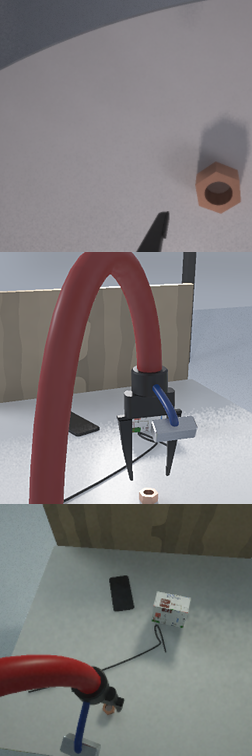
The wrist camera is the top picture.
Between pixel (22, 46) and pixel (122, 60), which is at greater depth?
pixel (22, 46)
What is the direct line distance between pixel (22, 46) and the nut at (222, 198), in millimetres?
951 mm
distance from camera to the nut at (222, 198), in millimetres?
191 mm
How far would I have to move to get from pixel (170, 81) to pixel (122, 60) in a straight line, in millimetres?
38 mm
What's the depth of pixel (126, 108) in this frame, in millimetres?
200 mm
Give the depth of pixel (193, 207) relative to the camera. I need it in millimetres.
210 mm
